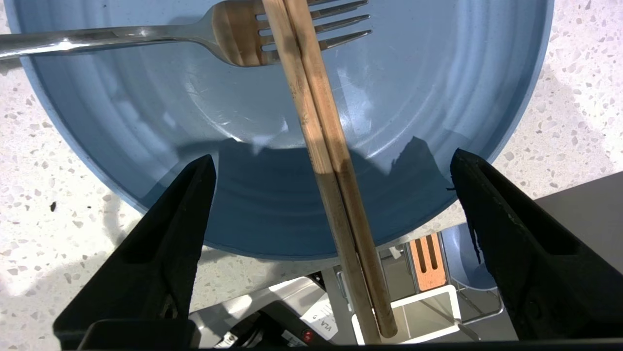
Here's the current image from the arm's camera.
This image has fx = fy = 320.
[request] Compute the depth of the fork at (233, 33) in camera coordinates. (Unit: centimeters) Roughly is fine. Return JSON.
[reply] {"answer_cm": 13}
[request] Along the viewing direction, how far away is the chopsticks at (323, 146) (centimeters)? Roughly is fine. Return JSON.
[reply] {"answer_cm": 11}
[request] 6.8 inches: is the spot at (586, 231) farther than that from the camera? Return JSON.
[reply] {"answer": true}
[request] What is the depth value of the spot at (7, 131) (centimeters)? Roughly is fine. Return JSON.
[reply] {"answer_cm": 14}
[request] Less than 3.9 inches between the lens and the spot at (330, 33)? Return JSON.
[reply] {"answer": false}
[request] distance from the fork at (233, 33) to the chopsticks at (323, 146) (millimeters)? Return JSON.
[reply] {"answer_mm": 62}
